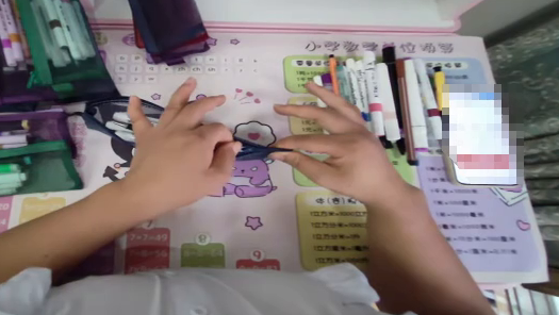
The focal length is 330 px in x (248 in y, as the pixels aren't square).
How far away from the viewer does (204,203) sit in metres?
0.367

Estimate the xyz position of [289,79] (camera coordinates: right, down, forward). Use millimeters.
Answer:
(11, -133, 433)

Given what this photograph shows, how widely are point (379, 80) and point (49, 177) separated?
0.407 meters

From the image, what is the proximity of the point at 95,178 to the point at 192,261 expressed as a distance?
161mm

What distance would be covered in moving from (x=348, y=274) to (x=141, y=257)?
0.202 m

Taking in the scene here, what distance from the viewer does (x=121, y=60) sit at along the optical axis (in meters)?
0.368

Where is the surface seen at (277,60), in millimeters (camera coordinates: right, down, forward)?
(-3, -166, 432)

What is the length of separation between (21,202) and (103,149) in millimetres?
117

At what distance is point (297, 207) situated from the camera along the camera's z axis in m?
0.402

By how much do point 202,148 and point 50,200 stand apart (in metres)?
0.212

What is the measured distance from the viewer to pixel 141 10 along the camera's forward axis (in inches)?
13.73

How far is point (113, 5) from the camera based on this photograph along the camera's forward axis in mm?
379

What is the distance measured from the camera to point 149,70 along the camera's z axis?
1.244ft

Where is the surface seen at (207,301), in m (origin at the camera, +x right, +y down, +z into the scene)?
(-0.049, 0.129, 0.227)

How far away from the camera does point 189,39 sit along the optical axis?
357 mm

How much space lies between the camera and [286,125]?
1.371 feet

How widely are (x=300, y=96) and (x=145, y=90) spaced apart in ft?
0.641

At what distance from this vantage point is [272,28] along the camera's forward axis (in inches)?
17.44
